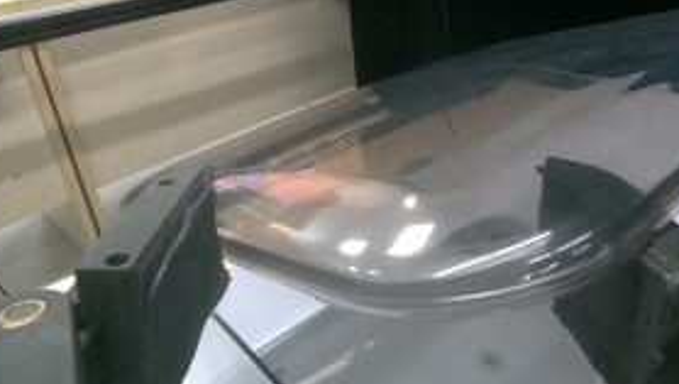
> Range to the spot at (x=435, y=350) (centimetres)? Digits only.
25.1
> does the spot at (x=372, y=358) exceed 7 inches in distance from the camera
yes
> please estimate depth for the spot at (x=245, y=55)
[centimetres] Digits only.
154.4
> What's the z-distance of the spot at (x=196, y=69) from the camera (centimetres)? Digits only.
145.8
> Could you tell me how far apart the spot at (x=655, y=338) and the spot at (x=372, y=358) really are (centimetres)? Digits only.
18.9
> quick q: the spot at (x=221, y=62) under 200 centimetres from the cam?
yes
